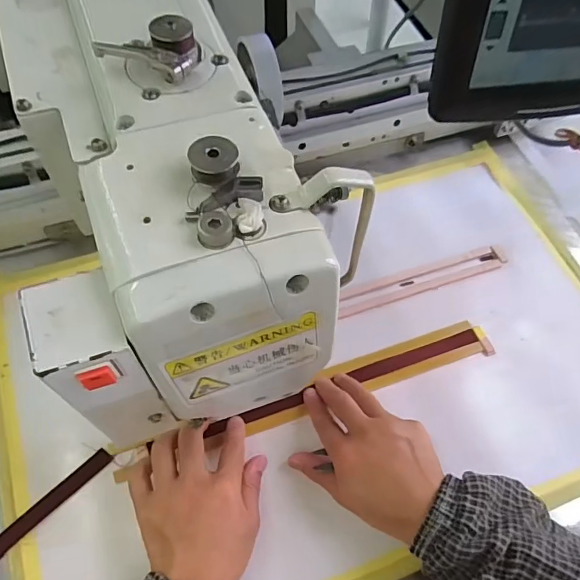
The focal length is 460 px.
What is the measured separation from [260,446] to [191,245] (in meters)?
0.252

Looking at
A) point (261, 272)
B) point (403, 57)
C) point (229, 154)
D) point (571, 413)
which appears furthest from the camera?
point (403, 57)

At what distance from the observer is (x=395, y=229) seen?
57.9 cm

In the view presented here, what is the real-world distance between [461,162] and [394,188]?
0.379 feet

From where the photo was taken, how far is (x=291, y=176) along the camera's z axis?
0.263m

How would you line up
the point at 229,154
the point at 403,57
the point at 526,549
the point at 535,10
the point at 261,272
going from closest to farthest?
1. the point at 261,272
2. the point at 229,154
3. the point at 526,549
4. the point at 535,10
5. the point at 403,57

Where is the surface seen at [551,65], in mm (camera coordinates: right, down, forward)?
(211, -174, 404)

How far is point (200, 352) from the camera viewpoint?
0.793 ft

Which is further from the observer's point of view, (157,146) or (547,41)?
(547,41)

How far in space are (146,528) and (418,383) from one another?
301mm

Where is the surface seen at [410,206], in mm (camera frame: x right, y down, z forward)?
(149, -95, 593)

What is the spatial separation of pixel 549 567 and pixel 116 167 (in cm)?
38.9

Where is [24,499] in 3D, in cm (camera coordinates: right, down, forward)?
(-23.9, 19.1, 39.6)

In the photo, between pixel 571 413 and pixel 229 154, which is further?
pixel 571 413

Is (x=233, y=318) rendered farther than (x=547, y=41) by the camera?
No

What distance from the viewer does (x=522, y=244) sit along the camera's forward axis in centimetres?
56.3

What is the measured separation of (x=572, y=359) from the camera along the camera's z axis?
487mm

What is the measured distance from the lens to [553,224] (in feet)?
1.894

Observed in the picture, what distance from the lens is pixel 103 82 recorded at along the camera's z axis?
12.18 inches

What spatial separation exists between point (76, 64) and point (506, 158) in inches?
21.43

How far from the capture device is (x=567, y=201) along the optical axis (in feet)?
2.119

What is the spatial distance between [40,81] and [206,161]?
0.146 metres

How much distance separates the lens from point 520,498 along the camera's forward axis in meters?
0.352
